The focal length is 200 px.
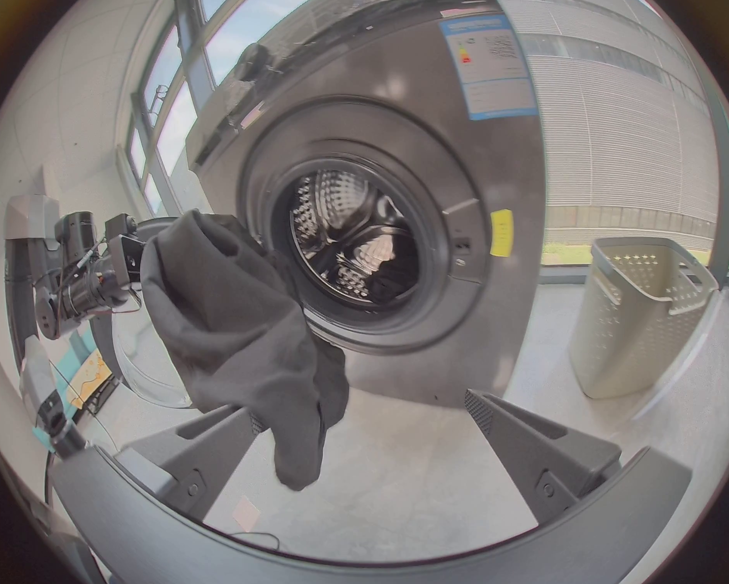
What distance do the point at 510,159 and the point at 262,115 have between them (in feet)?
1.032

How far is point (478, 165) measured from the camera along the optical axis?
16.2cm

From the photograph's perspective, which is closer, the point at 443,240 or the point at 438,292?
the point at 443,240

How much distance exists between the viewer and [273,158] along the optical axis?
0.254 metres

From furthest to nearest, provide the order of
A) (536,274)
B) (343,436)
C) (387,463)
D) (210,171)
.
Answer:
(343,436) > (387,463) > (210,171) > (536,274)

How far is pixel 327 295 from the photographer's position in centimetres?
47.4

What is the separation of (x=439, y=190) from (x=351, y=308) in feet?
1.058

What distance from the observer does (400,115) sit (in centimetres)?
16.2

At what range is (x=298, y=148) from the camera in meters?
0.233

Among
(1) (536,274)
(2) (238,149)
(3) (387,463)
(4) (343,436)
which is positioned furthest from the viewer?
(4) (343,436)

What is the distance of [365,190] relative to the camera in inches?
20.49

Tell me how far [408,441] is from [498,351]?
0.347m

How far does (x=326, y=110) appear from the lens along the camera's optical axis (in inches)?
7.26

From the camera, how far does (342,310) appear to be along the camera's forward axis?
0.450m

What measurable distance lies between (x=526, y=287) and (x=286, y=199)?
396 millimetres

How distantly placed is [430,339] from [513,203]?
249mm

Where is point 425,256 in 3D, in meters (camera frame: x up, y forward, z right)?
(0.046, 0.255, 0.080)

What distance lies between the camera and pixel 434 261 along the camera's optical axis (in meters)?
0.254

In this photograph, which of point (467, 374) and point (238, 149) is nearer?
point (238, 149)

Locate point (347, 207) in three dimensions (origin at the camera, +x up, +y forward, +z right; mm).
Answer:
(256, 581, -52)

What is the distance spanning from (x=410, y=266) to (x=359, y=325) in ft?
0.660

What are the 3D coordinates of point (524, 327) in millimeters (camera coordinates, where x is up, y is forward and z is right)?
(-53, 245, 235)

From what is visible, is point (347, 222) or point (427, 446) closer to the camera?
point (427, 446)
